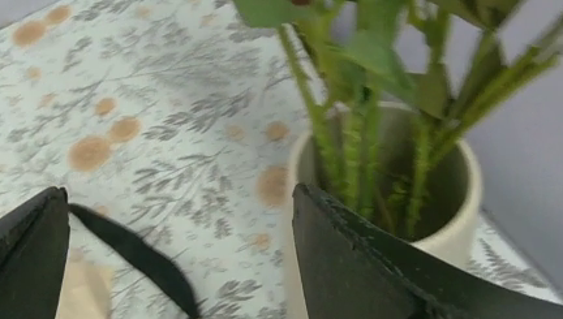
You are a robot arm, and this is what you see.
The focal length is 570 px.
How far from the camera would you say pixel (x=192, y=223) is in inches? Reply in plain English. Around 18.2 inches.
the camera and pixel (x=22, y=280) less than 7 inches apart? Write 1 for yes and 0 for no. 1
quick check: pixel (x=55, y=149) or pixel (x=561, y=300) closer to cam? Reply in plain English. Looks like pixel (x=561, y=300).
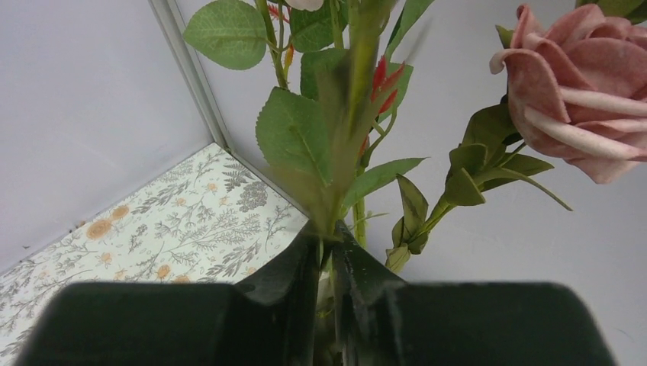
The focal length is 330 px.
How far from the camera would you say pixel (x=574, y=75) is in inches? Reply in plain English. Around 3.3 inches.
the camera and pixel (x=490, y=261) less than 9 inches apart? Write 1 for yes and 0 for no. 0
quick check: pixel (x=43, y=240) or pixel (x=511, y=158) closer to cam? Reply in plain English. Looks like pixel (x=511, y=158).
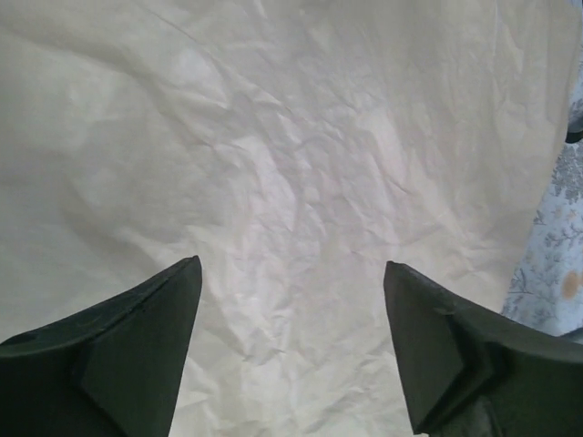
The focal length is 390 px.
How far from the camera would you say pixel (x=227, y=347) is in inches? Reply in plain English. Around 9.7 inches.
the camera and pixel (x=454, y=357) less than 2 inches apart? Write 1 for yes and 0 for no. 0
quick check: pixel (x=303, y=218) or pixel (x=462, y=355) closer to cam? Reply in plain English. Looks like pixel (x=462, y=355).
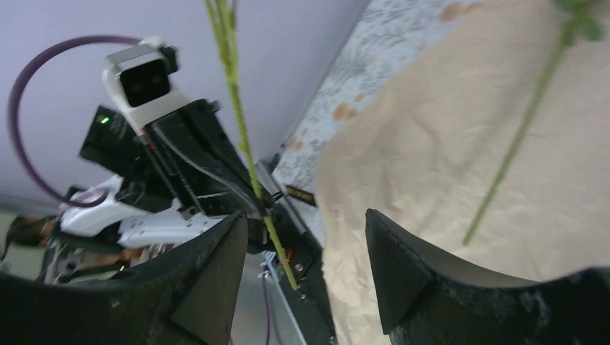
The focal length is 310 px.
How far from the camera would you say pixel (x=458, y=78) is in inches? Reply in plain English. Around 18.1 inches.
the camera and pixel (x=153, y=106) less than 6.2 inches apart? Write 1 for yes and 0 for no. 0
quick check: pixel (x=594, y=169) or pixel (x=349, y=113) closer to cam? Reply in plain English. Looks like pixel (x=594, y=169).
